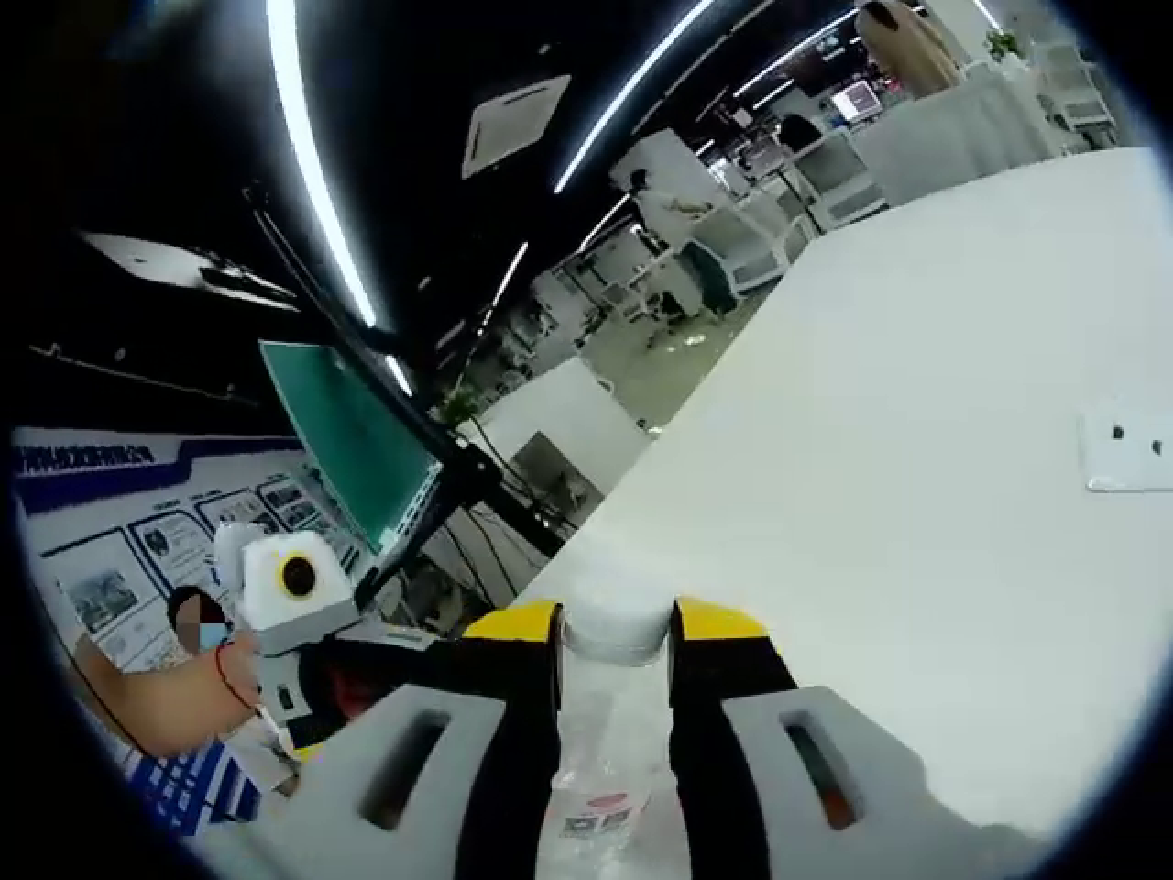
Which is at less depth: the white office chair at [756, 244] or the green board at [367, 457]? the green board
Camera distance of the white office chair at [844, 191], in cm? The white office chair at [844, 191] sits about 159.0 centimeters away.
